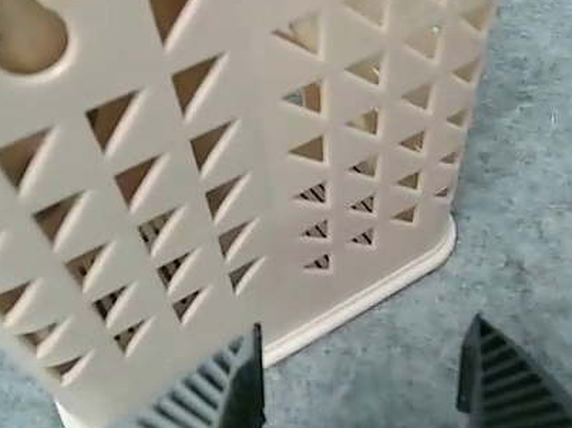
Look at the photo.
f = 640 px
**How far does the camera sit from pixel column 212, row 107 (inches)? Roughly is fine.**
Around 5 inches.

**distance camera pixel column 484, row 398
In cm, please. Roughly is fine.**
10 centimeters from the camera.

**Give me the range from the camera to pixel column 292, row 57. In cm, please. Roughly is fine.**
I'd say 12 centimeters.

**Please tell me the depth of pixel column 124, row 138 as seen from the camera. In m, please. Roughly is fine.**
0.11 meters from the camera.

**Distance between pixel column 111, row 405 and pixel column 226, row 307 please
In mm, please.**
Estimated: 38 millimeters.

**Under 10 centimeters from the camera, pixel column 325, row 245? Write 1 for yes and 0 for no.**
0

